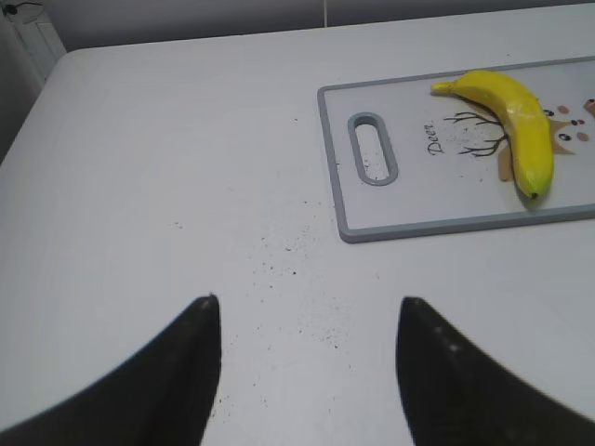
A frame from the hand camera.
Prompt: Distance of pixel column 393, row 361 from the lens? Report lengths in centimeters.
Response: 34.1 cm

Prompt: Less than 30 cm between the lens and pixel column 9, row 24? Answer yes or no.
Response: no

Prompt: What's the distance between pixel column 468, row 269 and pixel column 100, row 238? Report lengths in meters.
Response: 0.335 m

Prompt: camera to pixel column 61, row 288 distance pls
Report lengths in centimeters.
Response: 40.4 cm

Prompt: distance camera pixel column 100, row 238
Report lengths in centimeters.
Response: 43.6 cm

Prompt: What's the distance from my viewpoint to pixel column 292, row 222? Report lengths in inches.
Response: 17.0 in

